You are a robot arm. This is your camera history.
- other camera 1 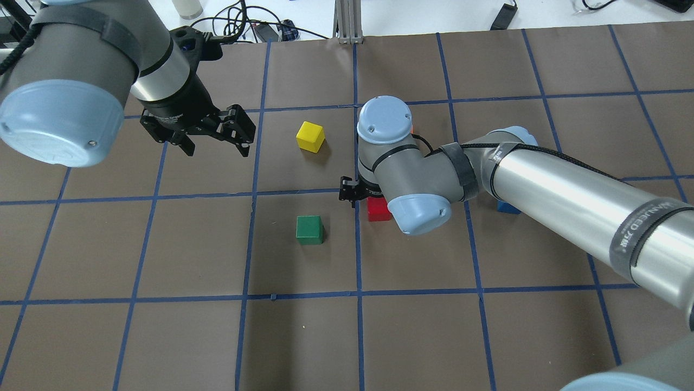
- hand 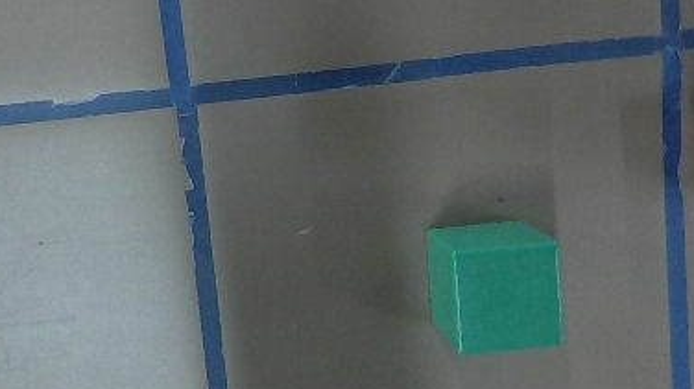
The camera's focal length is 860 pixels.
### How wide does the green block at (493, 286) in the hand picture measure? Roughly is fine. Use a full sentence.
A gripper closing on the green block at (493, 286) in the hand picture needs an opening of about 0.06 m.

